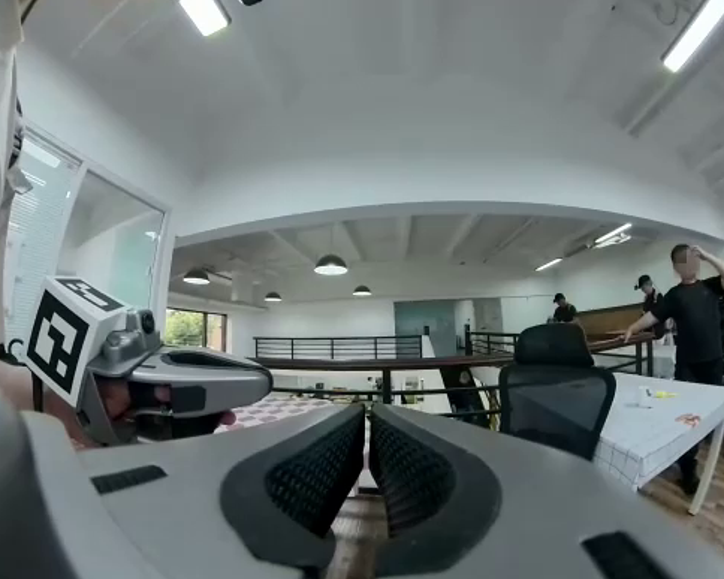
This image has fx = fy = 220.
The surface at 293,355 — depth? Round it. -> 8.2 m
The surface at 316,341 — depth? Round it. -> 8.2 m
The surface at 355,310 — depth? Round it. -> 8.2 m
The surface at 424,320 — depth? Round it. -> 8.0 m
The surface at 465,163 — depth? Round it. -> 1.7 m
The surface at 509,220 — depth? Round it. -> 4.8 m
